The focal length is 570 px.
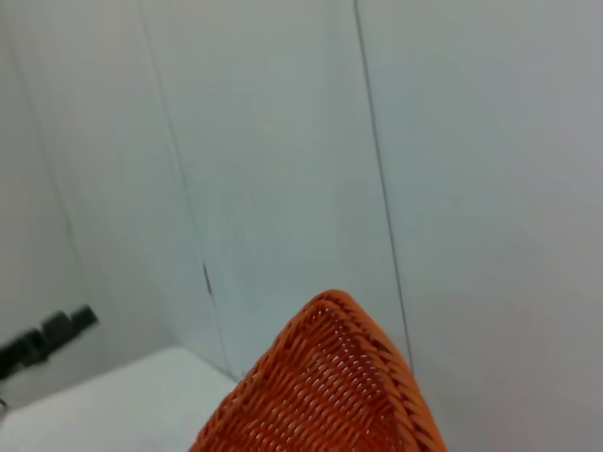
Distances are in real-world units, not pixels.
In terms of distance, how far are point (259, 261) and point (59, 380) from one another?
33.40 inches

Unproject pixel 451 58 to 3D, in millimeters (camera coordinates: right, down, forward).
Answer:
(88, -103, 350)

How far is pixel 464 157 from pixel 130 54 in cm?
56.8

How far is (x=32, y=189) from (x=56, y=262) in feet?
0.605

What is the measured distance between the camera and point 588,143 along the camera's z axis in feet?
0.974

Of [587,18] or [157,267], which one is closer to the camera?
[587,18]

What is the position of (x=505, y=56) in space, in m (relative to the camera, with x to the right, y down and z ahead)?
(0.110, -0.095, 0.320)

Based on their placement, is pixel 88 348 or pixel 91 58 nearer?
pixel 91 58

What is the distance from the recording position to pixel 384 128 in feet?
1.366

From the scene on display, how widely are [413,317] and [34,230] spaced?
1.147 meters

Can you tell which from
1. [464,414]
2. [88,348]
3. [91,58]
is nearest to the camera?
[464,414]

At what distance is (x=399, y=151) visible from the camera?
41.0 centimetres

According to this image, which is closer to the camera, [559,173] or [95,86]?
[559,173]

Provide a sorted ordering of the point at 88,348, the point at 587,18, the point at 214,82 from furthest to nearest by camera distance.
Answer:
the point at 88,348 > the point at 214,82 > the point at 587,18

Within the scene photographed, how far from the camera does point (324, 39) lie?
1.461ft

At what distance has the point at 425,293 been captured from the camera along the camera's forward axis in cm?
43.2

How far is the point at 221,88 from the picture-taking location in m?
0.601

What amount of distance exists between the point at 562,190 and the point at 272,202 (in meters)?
0.320

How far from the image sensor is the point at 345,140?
459 mm

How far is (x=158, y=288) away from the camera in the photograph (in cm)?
96.9

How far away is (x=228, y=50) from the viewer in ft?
1.867

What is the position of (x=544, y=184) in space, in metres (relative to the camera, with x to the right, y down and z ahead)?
(0.133, -0.024, 0.325)

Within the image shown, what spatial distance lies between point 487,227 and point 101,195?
2.882 ft
